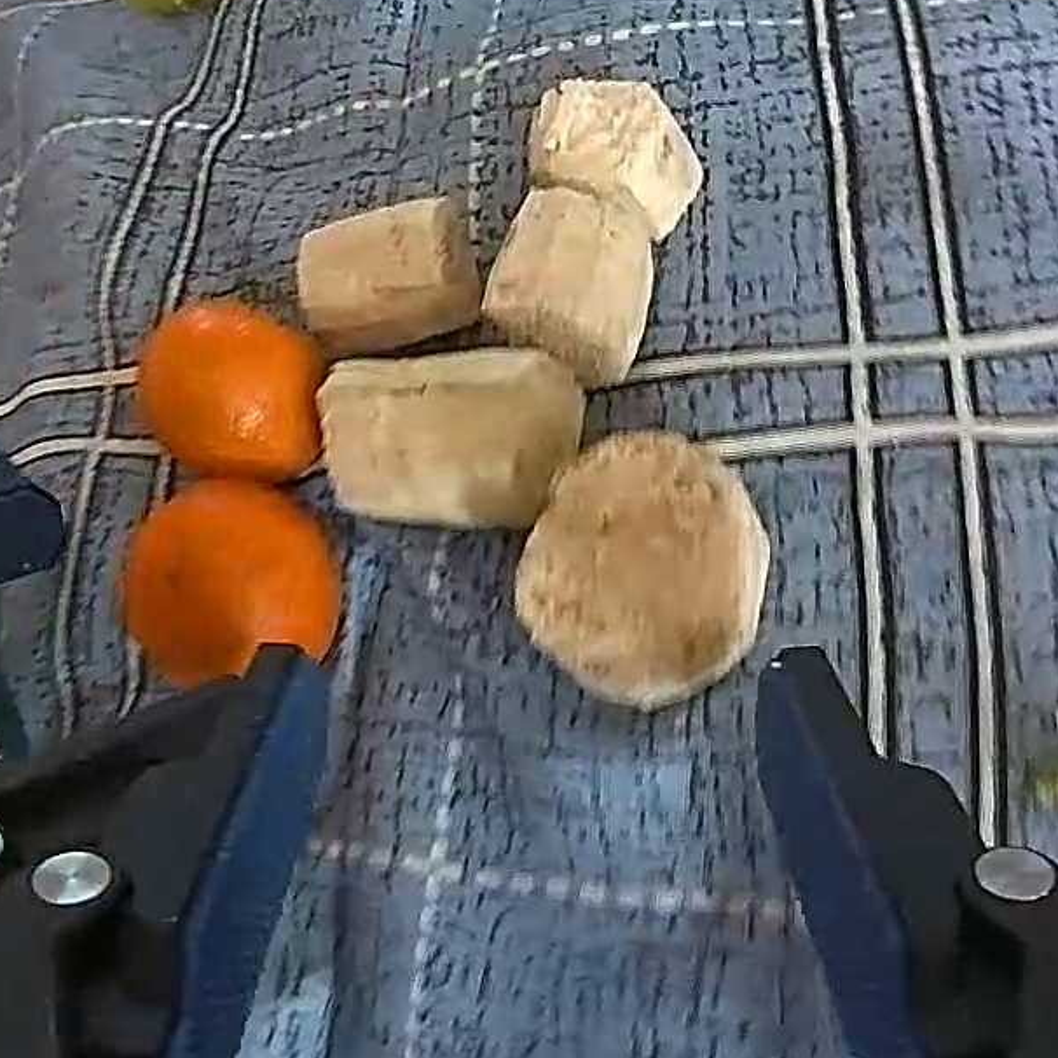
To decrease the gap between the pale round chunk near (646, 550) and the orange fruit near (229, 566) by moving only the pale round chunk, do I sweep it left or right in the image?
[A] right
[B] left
B
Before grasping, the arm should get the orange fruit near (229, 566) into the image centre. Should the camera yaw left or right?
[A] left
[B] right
A
